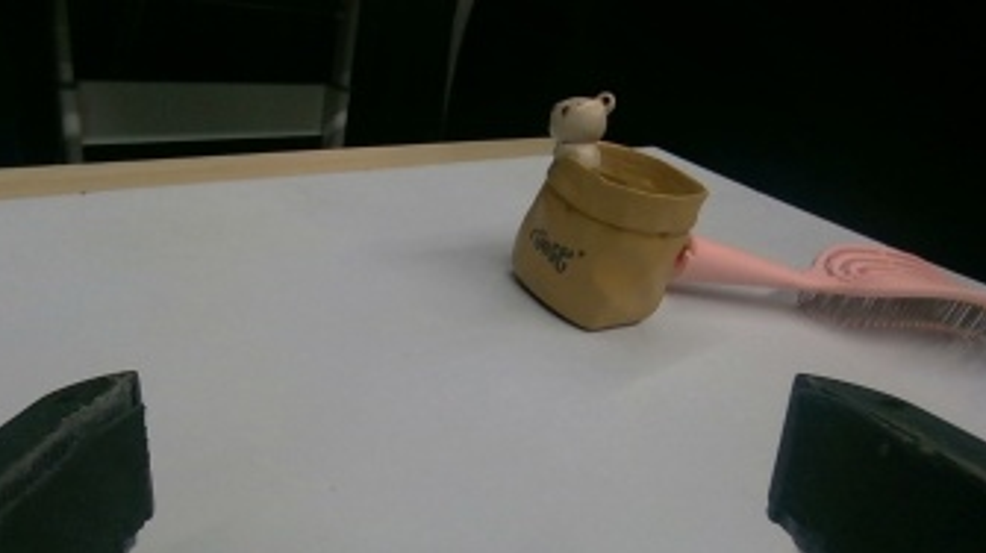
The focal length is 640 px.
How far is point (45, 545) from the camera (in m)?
0.07
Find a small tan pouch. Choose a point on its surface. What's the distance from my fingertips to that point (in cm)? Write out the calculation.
Where the fingertips would meet: at (457, 395), depth: about 11.4 cm
Small tan pouch: at (613, 216), depth: about 30.1 cm
Forward = object depth - fingertip depth = 30.1 - 11.4 = 18.7 cm
Right of the fingertips: about 9.0 cm
Down from the fingertips: about -7.2 cm
Total distance = sqrt(forward^2 + right^2 + down^2) = sqrt(18.7^2 + 9.0^2 + (-7.2)^2) = 22.0 cm
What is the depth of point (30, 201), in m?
0.34
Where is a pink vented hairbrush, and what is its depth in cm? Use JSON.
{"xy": [869, 286], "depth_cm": 39.0}
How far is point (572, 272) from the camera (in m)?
0.32
